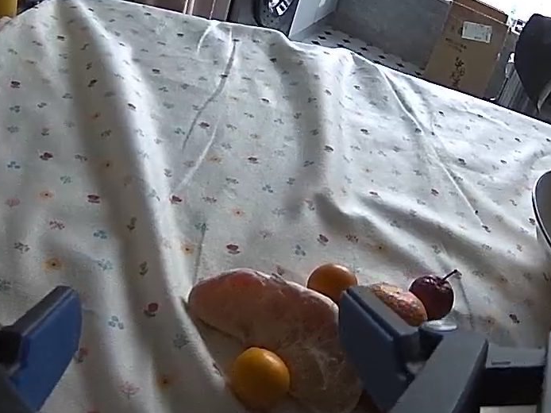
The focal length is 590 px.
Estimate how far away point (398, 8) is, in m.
2.702
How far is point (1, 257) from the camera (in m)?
0.260
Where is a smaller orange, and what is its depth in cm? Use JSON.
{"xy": [260, 377], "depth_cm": 22.3}
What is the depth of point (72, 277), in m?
0.263
